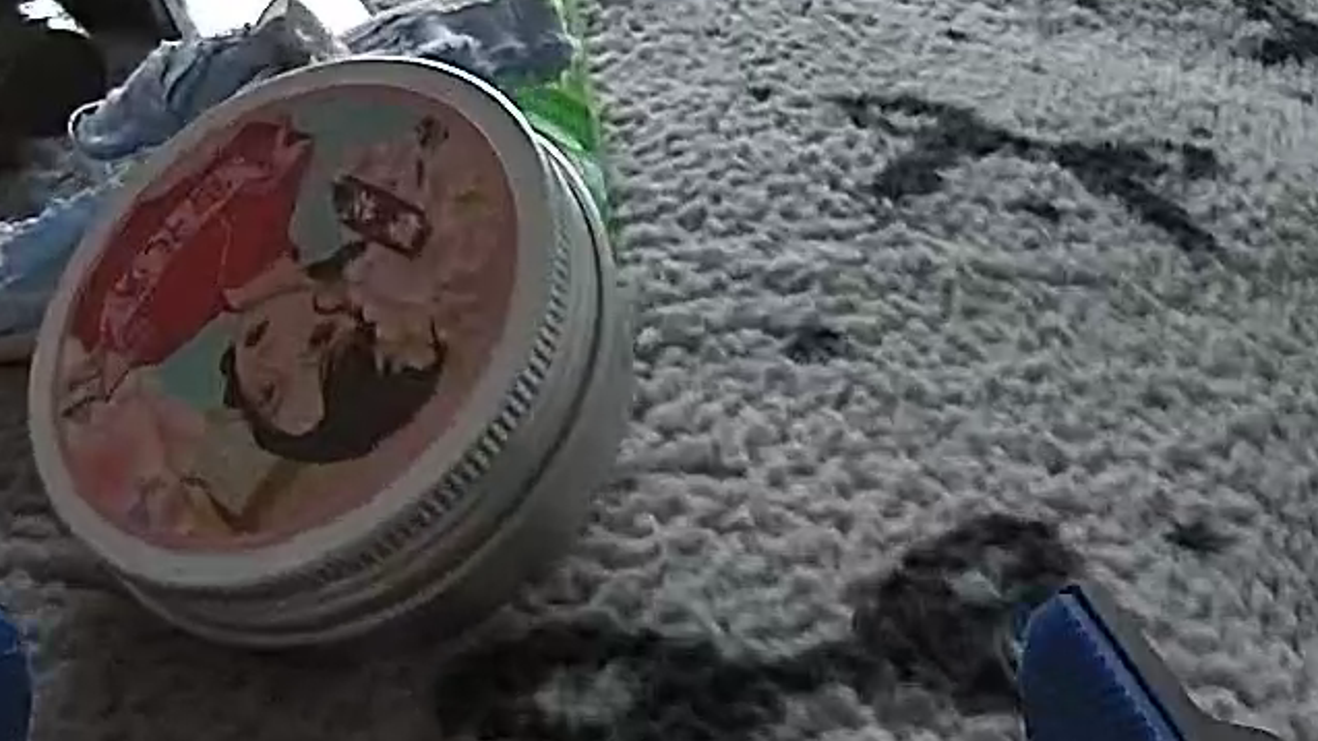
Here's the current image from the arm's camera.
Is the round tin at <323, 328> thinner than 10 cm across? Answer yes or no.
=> Yes
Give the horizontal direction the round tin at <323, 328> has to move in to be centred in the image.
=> Right
